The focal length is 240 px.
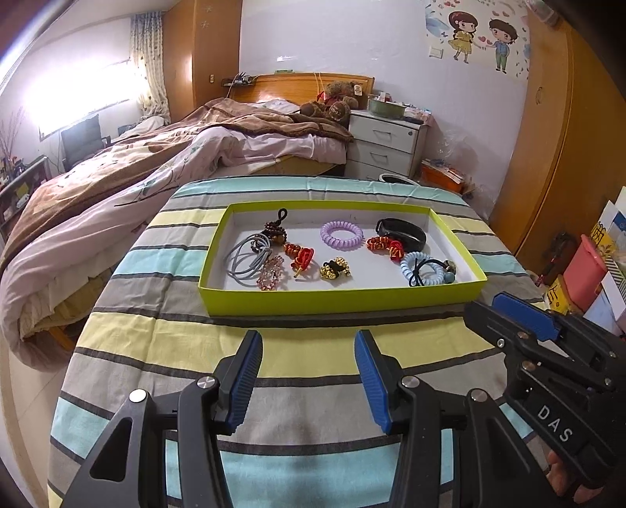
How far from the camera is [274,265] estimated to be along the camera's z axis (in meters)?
0.244

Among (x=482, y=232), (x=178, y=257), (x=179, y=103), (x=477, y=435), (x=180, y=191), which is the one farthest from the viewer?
(x=179, y=103)

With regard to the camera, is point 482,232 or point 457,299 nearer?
point 457,299

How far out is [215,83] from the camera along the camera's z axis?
5.371 feet

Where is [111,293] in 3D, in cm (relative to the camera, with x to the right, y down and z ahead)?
(-21.9, 2.2, 19.7)

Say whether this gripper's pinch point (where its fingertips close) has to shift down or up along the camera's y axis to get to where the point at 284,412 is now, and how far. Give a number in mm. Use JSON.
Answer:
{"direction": "down", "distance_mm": 60}

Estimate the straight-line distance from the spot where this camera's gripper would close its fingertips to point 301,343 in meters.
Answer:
0.059

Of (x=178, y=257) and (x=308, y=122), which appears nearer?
(x=178, y=257)

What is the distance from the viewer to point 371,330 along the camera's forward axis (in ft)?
0.650

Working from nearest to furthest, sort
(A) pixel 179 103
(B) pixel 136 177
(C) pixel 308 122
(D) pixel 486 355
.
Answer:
(D) pixel 486 355 < (B) pixel 136 177 < (C) pixel 308 122 < (A) pixel 179 103

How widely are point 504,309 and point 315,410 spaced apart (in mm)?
153

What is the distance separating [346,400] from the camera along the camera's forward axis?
0.502 ft

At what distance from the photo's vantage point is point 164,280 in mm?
217

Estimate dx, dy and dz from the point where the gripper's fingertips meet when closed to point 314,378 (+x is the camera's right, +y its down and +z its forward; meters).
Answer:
(0.003, 0.042, 0.034)

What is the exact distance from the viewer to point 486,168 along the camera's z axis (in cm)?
118.4

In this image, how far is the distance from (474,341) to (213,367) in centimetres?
23.5

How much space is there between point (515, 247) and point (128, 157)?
1.852 metres

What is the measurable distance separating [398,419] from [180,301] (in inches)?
8.14

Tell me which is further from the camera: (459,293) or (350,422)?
(459,293)

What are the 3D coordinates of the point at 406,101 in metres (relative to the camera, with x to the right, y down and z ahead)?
(0.653, -1.179, 1.235)

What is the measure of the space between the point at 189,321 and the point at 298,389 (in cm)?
11.0

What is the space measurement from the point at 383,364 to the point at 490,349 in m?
0.180

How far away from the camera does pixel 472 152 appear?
1182 millimetres

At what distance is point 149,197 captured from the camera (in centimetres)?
50.3

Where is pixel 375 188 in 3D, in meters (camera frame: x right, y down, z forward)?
(0.120, -0.157, 0.412)

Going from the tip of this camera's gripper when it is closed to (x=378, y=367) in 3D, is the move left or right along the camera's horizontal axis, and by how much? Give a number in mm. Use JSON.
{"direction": "right", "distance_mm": 27}

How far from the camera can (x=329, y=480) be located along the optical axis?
109 millimetres
